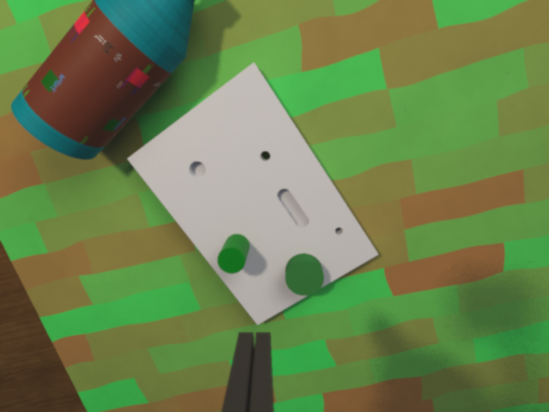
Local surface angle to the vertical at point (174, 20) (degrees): 33
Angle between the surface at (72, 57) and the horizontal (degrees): 12
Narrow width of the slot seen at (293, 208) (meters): 0.013
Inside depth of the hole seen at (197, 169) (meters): 0.008
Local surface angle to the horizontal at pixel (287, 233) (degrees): 0
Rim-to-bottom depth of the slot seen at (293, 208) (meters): 0.008
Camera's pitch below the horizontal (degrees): 75
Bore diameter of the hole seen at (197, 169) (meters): 0.015
